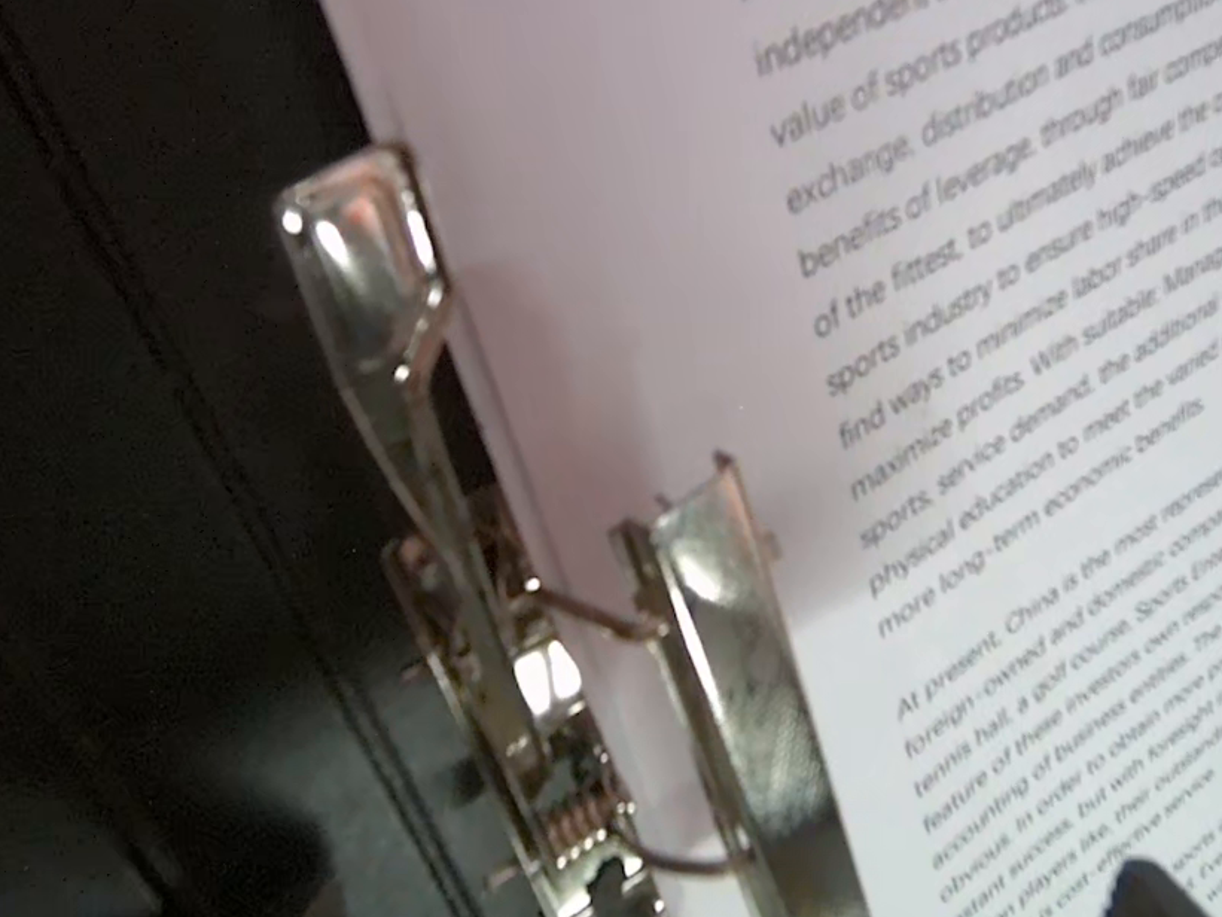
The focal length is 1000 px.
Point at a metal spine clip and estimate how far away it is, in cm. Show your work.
Pixel: (753, 774)
Edges: (444, 697), (770, 575)
Span in pixels = sqrt((770 - 444)**2 + (697 - 575)**2) = 348 px
True span ~ 3.3 cm
Depth = focal length * true span / span in pixels = 1000 * 3.3 / 348 = 9.5 cm
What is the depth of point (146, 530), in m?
0.08
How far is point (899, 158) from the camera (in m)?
0.10
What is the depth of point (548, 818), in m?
0.10
